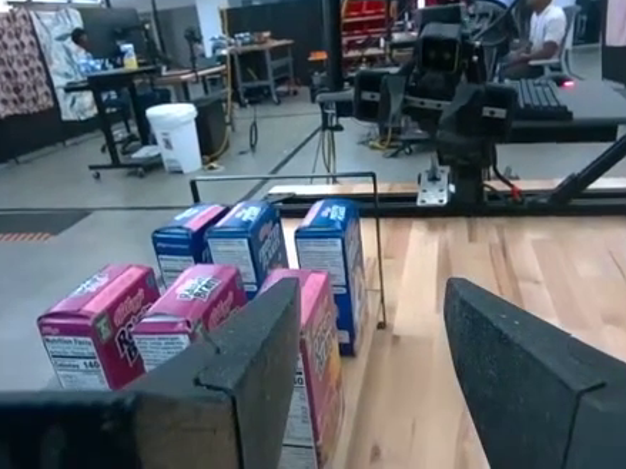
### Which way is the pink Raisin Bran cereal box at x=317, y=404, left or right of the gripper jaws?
left

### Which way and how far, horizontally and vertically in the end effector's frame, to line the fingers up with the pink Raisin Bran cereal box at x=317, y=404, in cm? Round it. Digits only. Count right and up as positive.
(-2, -14)

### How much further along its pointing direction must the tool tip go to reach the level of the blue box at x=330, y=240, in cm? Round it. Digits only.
24

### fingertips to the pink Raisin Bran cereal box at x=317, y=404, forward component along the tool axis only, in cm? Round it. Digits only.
12

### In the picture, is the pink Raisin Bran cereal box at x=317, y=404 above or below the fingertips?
below

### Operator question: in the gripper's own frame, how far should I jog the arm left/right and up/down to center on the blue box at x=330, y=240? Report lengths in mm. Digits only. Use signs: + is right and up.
(-13, -87)

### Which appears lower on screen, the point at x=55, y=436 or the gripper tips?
the point at x=55, y=436

